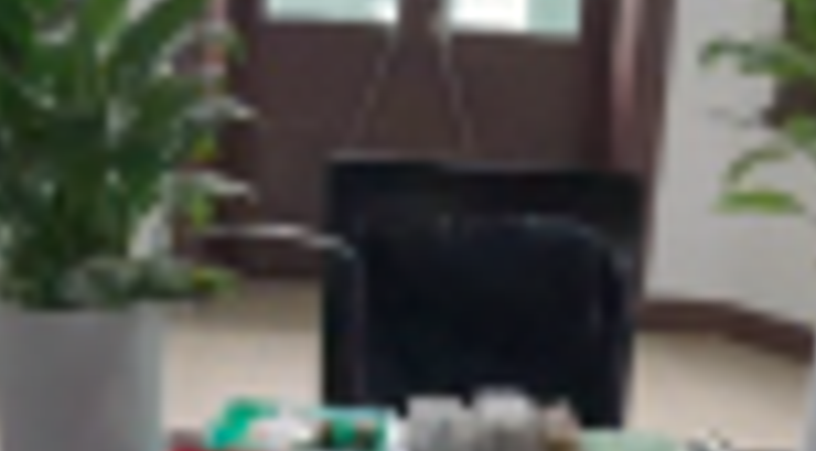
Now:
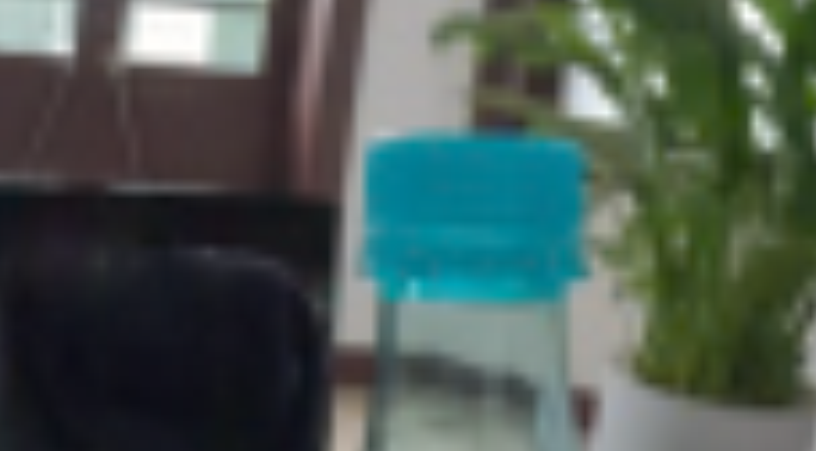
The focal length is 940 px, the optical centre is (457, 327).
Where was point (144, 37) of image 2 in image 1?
[466, 5]
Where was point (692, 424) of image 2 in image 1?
out of view
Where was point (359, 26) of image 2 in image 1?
out of view
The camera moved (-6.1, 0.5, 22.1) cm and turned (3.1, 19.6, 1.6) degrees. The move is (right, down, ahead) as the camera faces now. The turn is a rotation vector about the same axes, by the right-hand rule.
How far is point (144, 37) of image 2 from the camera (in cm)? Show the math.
In image 1: (466, 5)
Lens distortion: too large to triangulate
Depth by eye ≈ 327.9 cm
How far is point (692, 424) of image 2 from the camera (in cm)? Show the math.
In image 1: out of view, so can't triangulate
Depth by eye ≈ 56.0 cm
